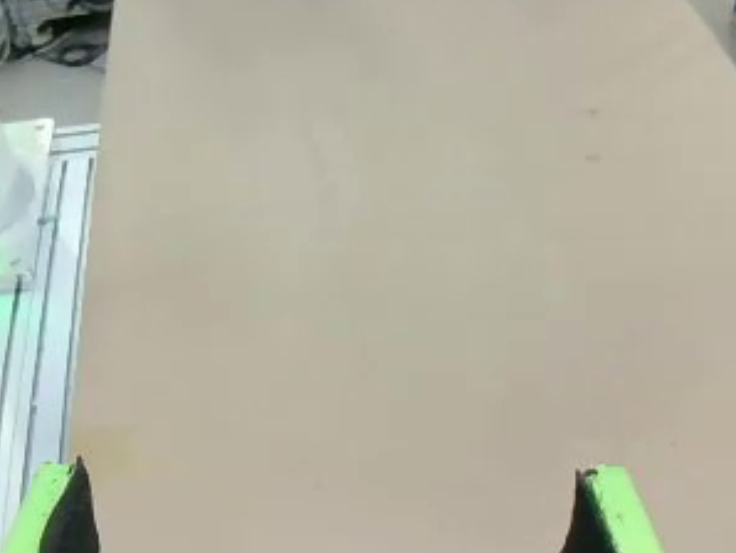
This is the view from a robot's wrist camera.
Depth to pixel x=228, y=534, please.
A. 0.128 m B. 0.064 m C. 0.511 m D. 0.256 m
C
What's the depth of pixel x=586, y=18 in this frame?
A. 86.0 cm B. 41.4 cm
A
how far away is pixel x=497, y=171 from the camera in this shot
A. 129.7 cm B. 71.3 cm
B
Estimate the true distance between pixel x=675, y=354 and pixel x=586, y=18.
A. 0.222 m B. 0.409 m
B
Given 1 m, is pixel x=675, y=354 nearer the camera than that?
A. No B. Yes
B
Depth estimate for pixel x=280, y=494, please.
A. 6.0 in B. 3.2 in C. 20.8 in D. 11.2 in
C
